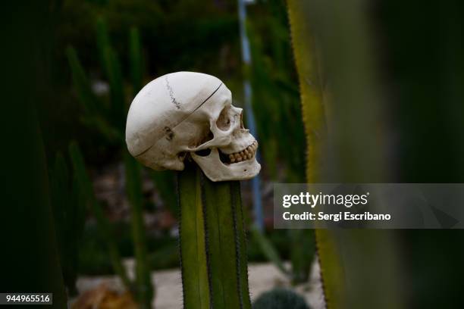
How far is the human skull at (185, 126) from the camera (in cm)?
260.3
